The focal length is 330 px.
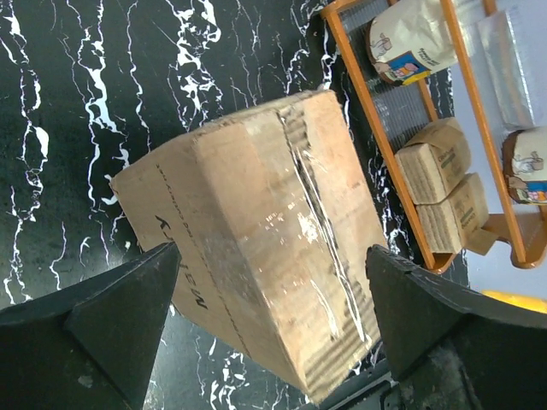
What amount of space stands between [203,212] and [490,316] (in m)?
0.14

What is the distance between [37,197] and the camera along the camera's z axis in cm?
29.5

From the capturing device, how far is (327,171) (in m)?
0.20

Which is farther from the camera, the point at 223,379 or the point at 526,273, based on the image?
the point at 526,273

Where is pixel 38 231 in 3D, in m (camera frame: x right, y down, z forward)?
(-0.211, 0.021, 0.294)

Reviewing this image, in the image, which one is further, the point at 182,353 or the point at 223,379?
the point at 223,379

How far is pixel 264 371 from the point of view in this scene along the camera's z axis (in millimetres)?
426

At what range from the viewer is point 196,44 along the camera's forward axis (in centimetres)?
38.7

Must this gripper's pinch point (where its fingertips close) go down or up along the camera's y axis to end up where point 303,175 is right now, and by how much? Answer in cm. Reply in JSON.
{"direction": "up", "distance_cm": 3.8}

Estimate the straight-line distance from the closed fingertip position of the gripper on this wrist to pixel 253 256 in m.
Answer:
0.02

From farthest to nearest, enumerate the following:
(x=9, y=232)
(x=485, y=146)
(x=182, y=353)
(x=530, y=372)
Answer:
(x=485, y=146), (x=182, y=353), (x=9, y=232), (x=530, y=372)

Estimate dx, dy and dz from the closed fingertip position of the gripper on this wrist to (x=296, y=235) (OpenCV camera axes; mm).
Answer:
(14, -4, 36)

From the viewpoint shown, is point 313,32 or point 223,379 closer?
point 223,379

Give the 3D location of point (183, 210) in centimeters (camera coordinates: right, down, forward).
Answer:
(-5.6, 0.1, 20.4)

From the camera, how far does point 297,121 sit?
18.8 centimetres

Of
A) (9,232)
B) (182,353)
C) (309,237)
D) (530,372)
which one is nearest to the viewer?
(530,372)

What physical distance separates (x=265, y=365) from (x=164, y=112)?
0.28 meters

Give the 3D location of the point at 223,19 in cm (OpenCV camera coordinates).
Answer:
(-6.3, -23.3, 40.8)

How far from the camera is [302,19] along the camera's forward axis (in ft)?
1.59

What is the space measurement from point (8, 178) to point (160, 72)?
17.9 cm

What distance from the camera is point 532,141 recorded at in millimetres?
468

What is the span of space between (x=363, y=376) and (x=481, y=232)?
1.113 feet

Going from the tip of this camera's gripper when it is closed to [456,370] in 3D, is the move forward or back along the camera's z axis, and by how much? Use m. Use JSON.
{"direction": "back", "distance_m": 0.074}

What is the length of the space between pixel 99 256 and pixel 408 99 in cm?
56.7

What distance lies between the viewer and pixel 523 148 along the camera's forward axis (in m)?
0.47

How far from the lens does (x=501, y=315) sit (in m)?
0.07

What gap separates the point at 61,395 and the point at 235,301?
138 millimetres
